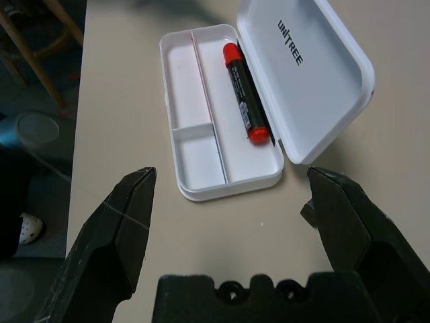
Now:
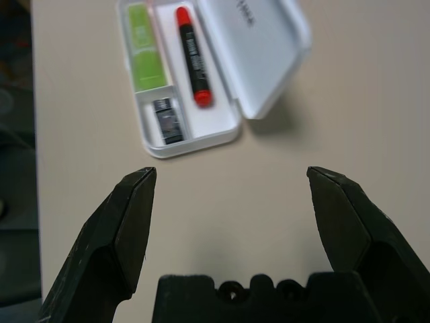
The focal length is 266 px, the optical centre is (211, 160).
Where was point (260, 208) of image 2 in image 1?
[305, 268]
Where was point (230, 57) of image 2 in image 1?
[274, 96]
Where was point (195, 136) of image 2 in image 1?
[233, 179]
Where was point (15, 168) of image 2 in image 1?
[55, 189]
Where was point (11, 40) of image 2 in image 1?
[66, 73]
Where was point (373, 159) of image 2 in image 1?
out of view
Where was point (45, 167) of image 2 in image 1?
[76, 202]
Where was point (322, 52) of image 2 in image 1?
[376, 91]
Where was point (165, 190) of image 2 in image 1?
[198, 238]
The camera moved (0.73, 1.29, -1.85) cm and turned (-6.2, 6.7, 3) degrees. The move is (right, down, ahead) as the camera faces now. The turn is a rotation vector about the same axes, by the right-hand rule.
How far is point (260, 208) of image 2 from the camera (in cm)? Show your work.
Match in image 1: (305, 268)
Lens distortion: small
Without the rotation = (305, 268) rotated by (6.2, -6.7, -3) degrees = (273, 229)
Disparity in y = 229 - 208 = 21 px
Pixels from centre = 229 - 160 = 69 px
Depth = (focal length * move down - pixels from centre * move ahead) / disparity = (266 * 1.29 - 69 * (-1.85)) / 21 = (343.14 - (-127.65)) / 21 = 470.79 / 21 = 22.4 cm
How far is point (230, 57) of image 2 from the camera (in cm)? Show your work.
Match in image 1: (274, 96)
Lens distortion: small
Without the rotation = (274, 96) rotated by (6.2, -6.7, -3) degrees = (239, 64)
Disparity in x = 239 - 230 = 9 px, too small to triangulate
Depth: about 24.8 cm
